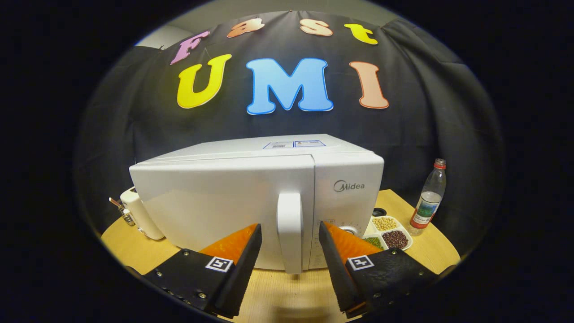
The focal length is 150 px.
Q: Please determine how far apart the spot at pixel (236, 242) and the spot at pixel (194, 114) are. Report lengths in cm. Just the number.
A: 67.7
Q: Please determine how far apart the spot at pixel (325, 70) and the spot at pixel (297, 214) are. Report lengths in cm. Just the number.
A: 63.0
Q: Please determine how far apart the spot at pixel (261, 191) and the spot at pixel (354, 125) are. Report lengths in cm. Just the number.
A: 53.0
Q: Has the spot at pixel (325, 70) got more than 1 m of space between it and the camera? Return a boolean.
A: False
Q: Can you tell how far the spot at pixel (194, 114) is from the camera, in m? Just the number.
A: 0.524
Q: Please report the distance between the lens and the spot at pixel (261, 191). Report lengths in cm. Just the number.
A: 12.5
